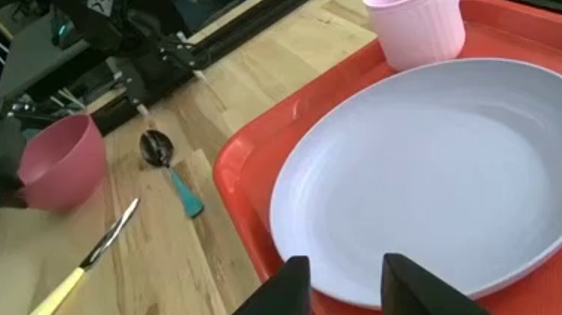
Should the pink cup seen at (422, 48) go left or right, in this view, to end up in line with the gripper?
Left.
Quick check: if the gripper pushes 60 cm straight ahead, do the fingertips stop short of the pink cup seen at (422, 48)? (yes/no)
No.
